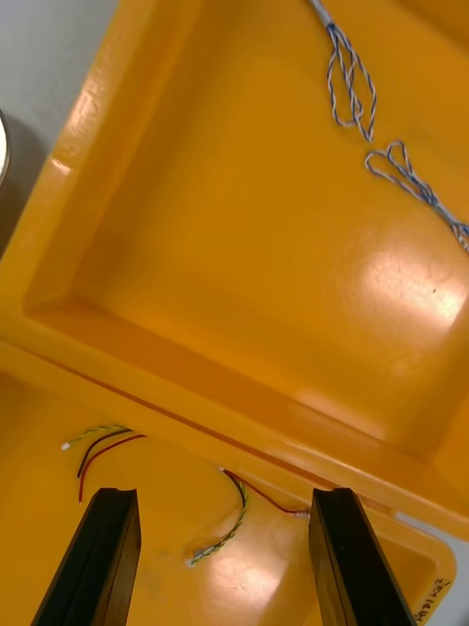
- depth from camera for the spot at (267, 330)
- 27 centimeters
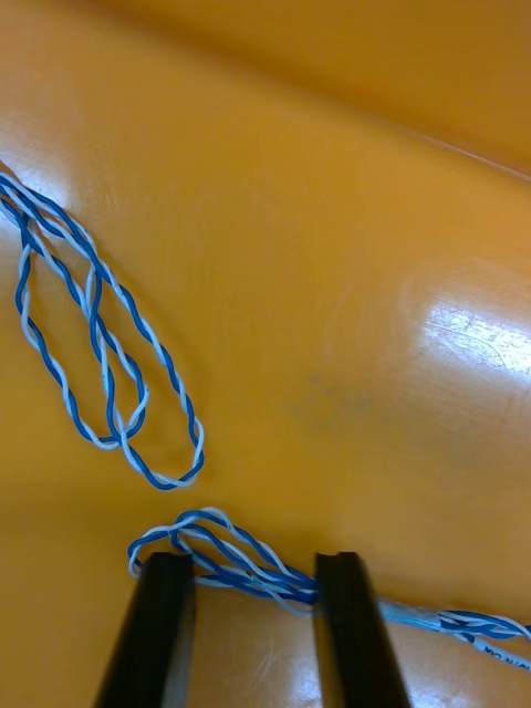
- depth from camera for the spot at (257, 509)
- 10 centimeters
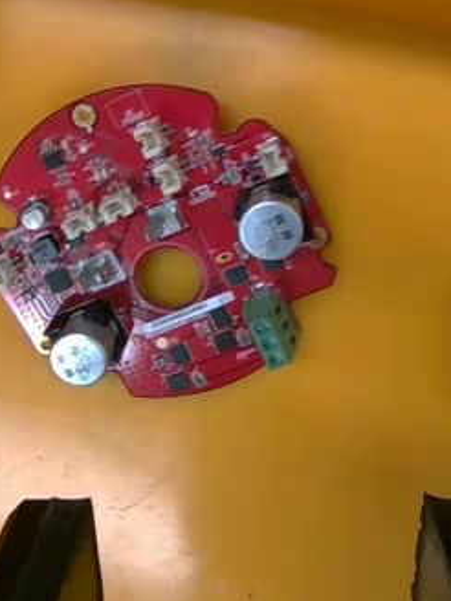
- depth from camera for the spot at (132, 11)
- 19 centimeters
